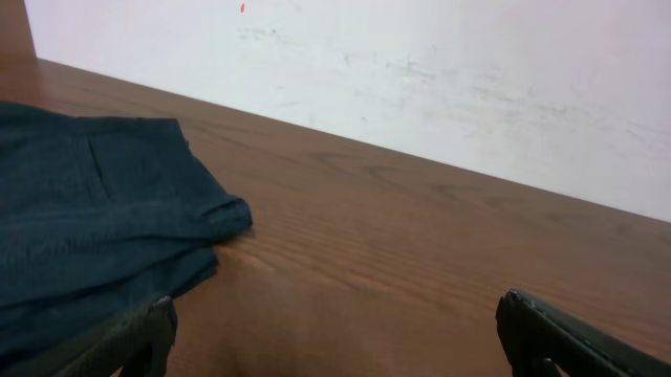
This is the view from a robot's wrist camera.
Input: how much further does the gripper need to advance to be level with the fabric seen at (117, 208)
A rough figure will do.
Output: approximately 0.16 meters
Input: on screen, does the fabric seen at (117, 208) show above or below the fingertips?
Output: above
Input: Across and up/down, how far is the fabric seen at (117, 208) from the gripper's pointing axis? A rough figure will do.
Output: left: 0.18 meters, down: 0.06 meters
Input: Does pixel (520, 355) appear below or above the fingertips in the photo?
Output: below
